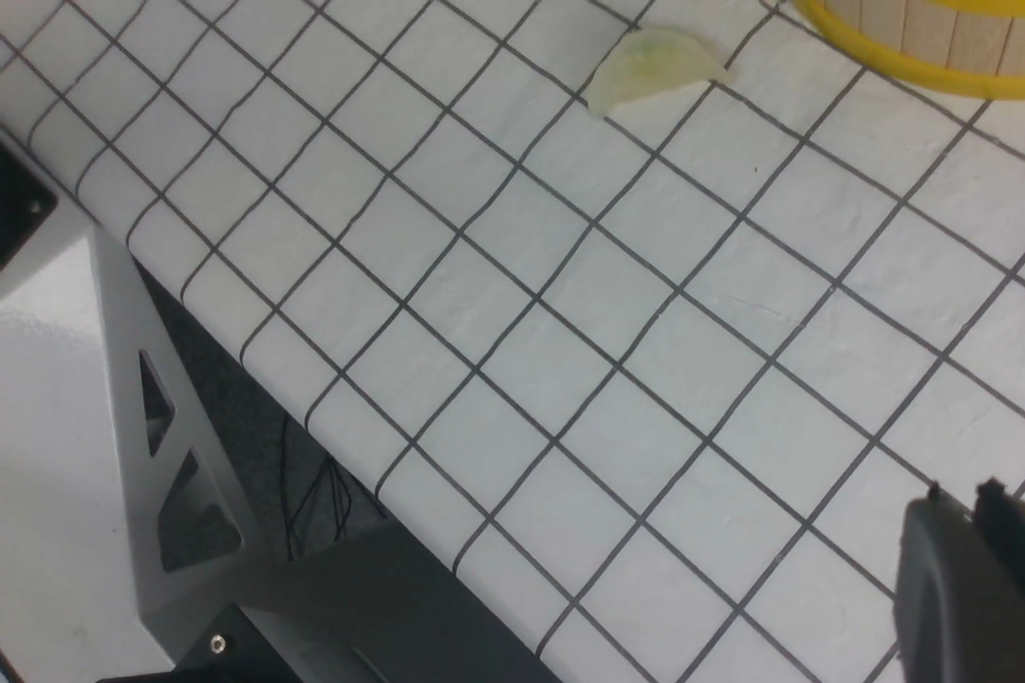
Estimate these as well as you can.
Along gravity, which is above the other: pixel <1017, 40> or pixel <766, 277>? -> It's pixel <1017, 40>.
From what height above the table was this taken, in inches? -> The camera is at 13 in.
